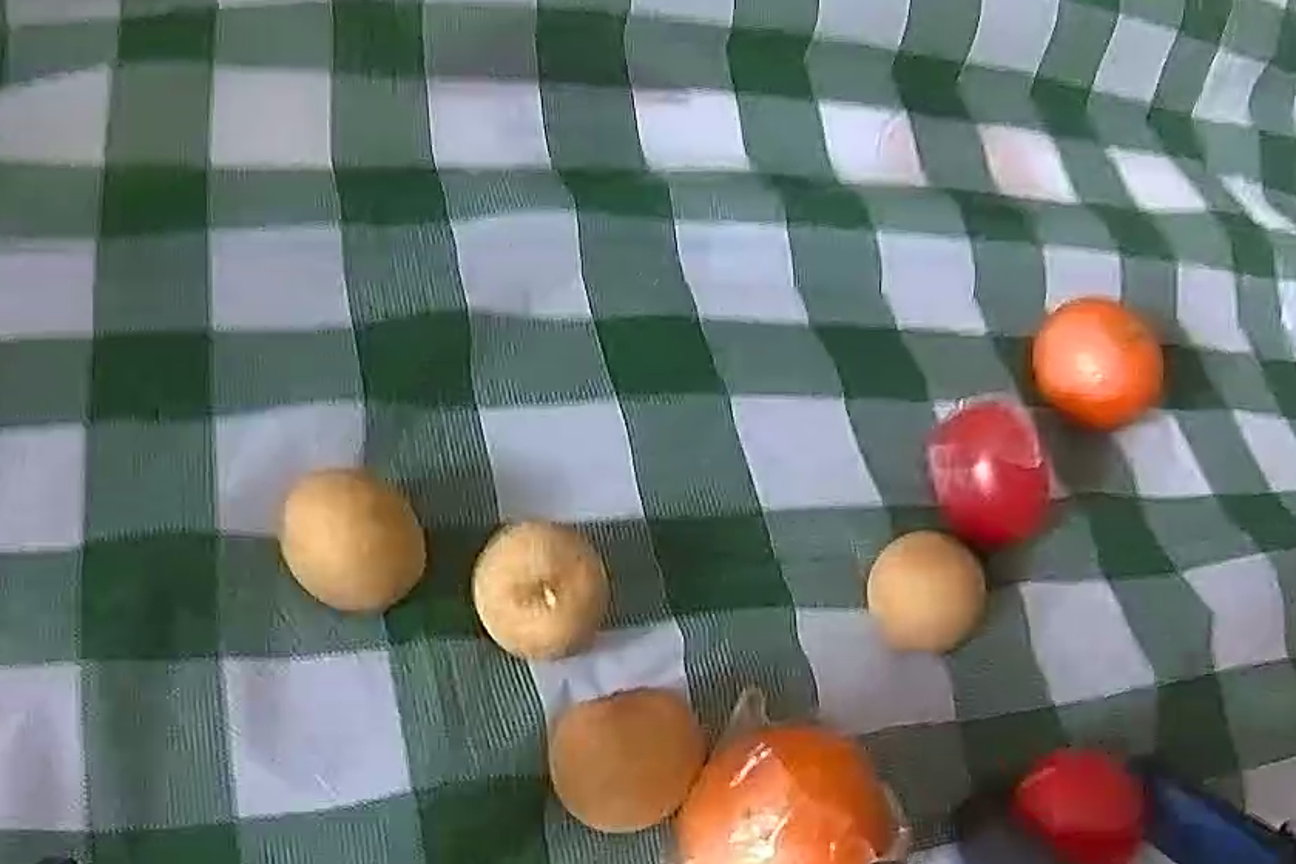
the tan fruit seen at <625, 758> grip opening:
2.9 centimetres.
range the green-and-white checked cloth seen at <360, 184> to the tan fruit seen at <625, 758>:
16.4 centimetres.
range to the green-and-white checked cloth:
27.6 centimetres.
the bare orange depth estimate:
26.4 centimetres.
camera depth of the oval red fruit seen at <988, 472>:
23.9 centimetres.
